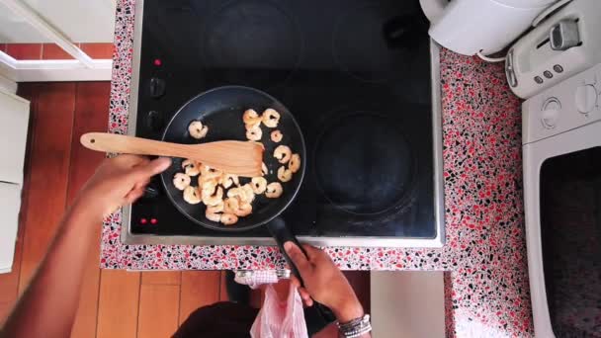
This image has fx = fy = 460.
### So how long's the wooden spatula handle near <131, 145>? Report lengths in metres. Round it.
0.17 m

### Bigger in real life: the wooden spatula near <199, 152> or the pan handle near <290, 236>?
the wooden spatula

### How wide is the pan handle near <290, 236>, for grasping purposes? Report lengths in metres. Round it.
0.03 m

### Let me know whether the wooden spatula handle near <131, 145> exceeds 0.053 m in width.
no

